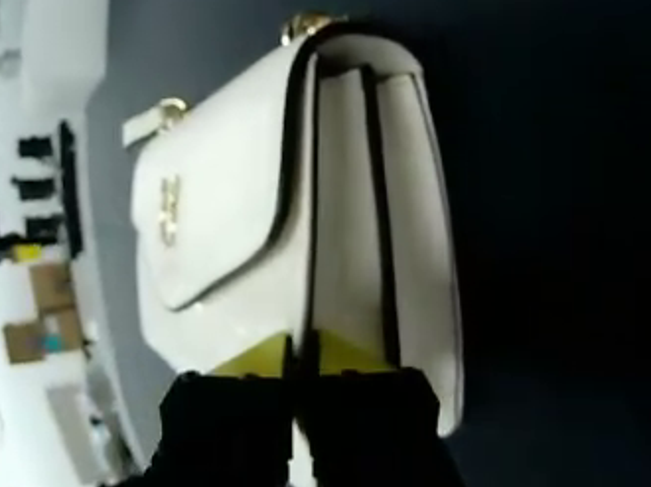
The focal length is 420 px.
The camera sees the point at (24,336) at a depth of 222.0 centimetres.
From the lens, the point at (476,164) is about 12.6 centimetres away.
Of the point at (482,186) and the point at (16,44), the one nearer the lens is the point at (482,186).
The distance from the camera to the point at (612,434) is 9.7 centimetres.
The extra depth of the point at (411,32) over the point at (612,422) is 3.5 centimetres.
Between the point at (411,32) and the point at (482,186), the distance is 6.0 centimetres.
